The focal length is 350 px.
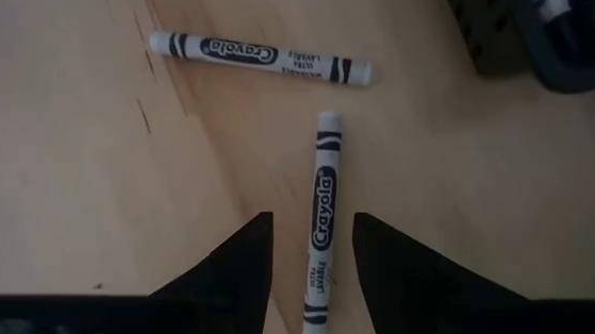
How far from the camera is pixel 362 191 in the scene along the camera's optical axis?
4.92 inches

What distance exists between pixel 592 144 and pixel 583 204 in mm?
21

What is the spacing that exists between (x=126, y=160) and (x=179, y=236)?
0.122 ft

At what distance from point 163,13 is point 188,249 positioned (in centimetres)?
9.3

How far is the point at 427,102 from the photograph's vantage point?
0.12m

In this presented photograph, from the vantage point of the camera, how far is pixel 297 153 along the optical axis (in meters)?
0.13

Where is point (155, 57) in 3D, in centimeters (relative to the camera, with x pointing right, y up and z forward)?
(-5.6, 4.3, 13.4)

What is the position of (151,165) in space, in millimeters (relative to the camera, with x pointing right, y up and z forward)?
(-57, 1, 133)

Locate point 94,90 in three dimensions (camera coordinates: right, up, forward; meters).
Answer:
(-0.082, 0.031, 0.136)

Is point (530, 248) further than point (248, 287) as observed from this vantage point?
Yes

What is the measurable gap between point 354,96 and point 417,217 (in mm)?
49

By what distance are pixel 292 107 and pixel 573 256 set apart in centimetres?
10.9

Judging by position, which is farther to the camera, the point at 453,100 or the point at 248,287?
the point at 453,100

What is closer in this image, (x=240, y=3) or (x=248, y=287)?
(x=248, y=287)

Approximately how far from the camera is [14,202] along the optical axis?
0.453ft

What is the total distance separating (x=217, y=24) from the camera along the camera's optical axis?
0.13 metres

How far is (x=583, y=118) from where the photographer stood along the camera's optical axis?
0.12 meters

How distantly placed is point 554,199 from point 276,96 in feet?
0.34

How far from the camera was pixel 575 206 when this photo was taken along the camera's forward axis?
11.8 cm

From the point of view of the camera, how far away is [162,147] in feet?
0.43

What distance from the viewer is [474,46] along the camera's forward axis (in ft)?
0.38
